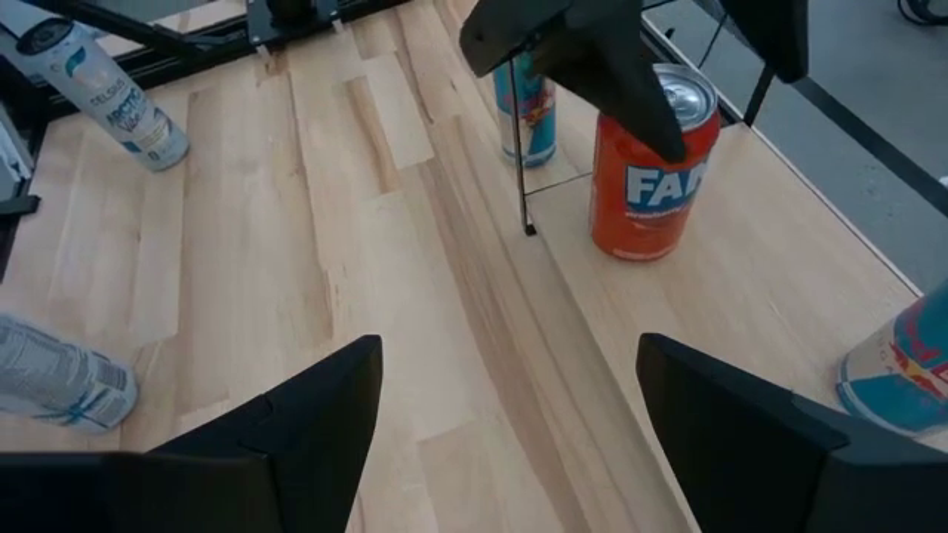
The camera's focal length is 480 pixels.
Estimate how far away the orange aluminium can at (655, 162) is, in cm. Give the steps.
True size ≈ 6.3 cm
Edges: (597, 141), (701, 180)
Apparent size = √((701 − 597)² + (180 − 141)²) = 111 px
Distance from the camera = focal length × true size ÷ apparent size = 480 × 6.3 ÷ 111 = 27.2 cm
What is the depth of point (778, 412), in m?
0.068
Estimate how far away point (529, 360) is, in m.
0.362
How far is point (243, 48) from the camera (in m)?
0.639
